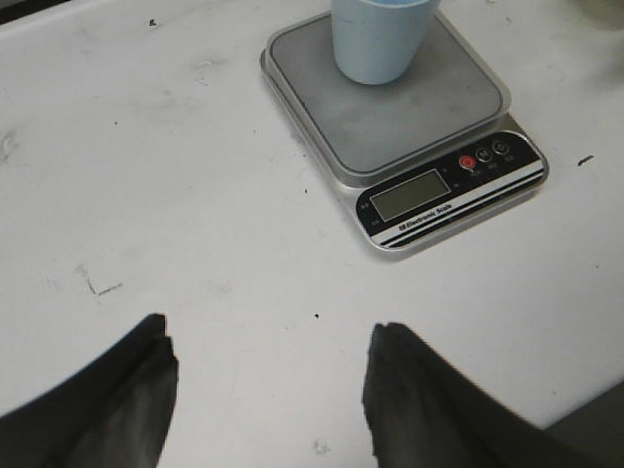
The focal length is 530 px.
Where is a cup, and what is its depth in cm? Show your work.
Location: (378, 35)
Endpoints: (333, 42), (419, 42)
Size in the image = 419 - 333 = 86 px
True size ~ 5.8 cm
Depth = focal length * true size / size in the image = 530 * 5.8 / 86 = 35.7 cm
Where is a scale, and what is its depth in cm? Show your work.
Location: (424, 155)
Endpoints: (320, 165), (485, 65)
Size in the image = sqrt((485 - 320)**2 + (165 - 65)**2) = 193 px
True size ~ 14.7 cm
Depth = focal length * true size / size in the image = 530 * 14.7 / 193 = 40.4 cm
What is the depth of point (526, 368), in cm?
33.9
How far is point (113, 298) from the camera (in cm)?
36.3
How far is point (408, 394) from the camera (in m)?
0.099
